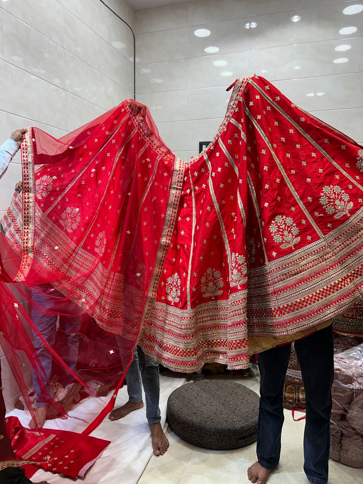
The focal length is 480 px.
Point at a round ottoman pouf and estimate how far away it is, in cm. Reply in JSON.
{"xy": [214, 414], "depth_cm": 273.5}
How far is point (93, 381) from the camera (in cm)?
209.5
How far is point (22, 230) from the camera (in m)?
2.228
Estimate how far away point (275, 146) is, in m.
1.968
